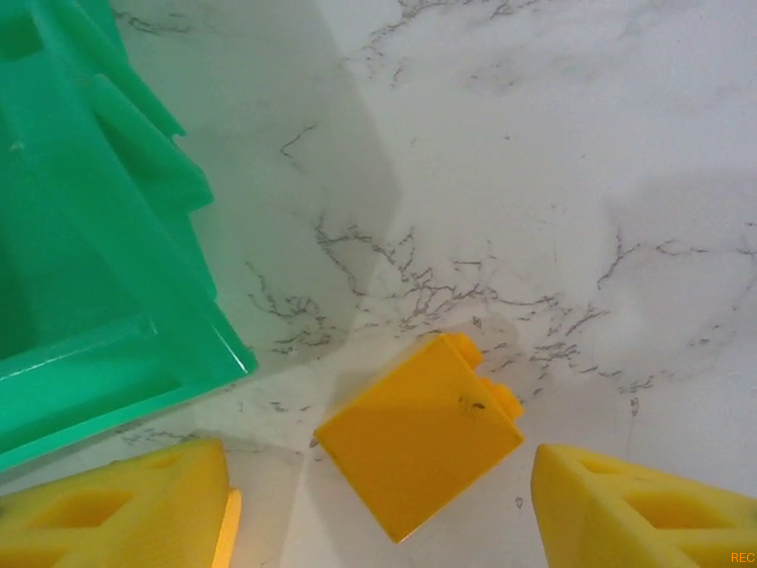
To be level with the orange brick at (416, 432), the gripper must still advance 16 mm.
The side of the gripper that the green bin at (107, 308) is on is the left.
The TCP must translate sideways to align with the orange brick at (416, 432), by 8 mm right.
